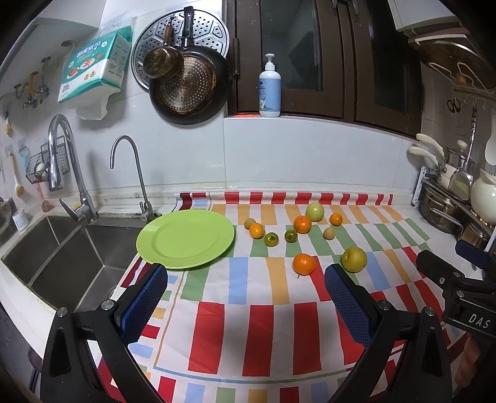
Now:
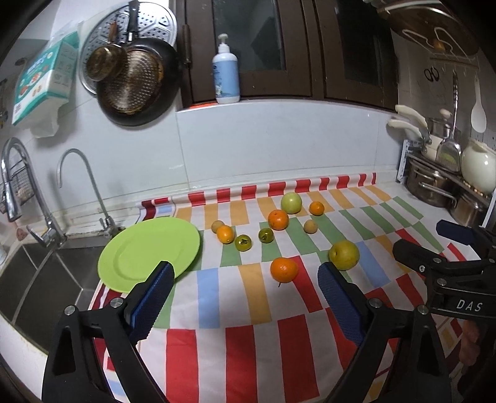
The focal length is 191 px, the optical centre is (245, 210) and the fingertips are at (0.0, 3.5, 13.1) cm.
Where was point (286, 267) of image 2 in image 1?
[306, 261]
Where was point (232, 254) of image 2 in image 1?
[261, 248]
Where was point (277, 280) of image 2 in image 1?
[297, 272]
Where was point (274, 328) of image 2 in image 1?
[290, 309]
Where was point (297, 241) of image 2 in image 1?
[316, 244]
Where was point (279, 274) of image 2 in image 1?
[300, 266]
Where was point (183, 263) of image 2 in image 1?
[218, 250]
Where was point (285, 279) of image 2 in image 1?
[304, 272]
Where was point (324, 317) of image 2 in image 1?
[332, 307]
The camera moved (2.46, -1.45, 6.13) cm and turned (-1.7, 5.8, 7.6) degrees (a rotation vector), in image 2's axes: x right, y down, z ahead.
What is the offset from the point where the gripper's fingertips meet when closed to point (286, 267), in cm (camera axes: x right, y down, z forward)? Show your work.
Match in image 1: (306, 261)
Lens distortion: small
With the camera's turn undone = (306, 261) rotated by (1.7, -5.8, -7.6) degrees = (291, 247)
Parallax in y = 247 - 267 = -20 px
Pixels from centre = 247 - 210 = 37 px
Depth = (focal length * move down - pixels from centre * move ahead) / parallax = (191 * (-1.45) - 37 * 6.13) / (-20) = (-276.95 - 226.81) / (-20) = -503.76 / (-20) = 25.2 cm
Right of the camera ≈ 5.6 cm
Down from the camera ≈ 7.9 cm
From the fingertips = (right, down, depth) - fingertips = (5.6, 7.9, 25.2) - (0.0, 3.5, 13.1) = (5.6, 4.4, 12.1) cm
Between the fingers? no
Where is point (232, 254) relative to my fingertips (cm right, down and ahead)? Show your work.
Match in image 1: (261, 248)
Lens distortion: small
With the camera's turn undone = (261, 248) rotated by (1.7, -5.8, -7.6) degrees = (246, 241)
Parallax in x = 246 - 232 = 14 px
Pixels from centre = 246 - 245 = 1 px
Depth = (focal length * move right - pixels from centre * move ahead) / parallax = (191 * 2.46 - 1 * 6.13) / 14 = (469.86 - 6.13) / 14 = 463.73 / 14 = 33.1 cm
Right of the camera ≈ -2.3 cm
Down from the camera ≈ 7.8 cm
From the fingertips = (right, down, depth) - fingertips = (-2.3, 7.8, 33.1) - (0.0, 3.5, 13.1) = (-2.3, 4.3, 20.0) cm
Between the fingers? no
